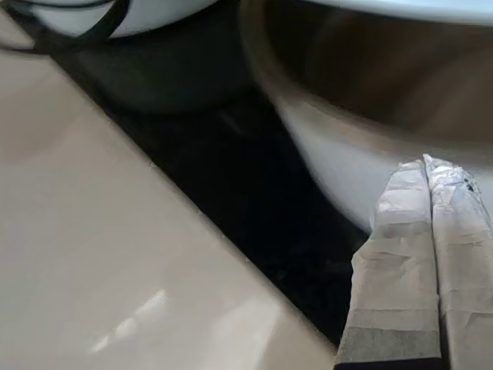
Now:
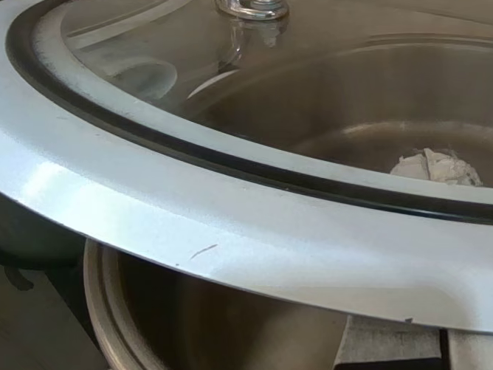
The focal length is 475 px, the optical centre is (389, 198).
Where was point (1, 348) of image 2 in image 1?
[170, 157]
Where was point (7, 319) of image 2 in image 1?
[166, 138]
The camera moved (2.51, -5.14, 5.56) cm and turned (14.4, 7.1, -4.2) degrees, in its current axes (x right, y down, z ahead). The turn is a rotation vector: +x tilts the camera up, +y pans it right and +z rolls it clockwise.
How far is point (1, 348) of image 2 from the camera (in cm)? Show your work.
Match in image 1: (170, 157)
Lens distortion: too large to triangulate
Depth by eye ~ 30.0 cm
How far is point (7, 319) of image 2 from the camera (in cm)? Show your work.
Match in image 1: (166, 138)
Lens distortion: too large to triangulate
Depth by eye ~ 31.9 cm
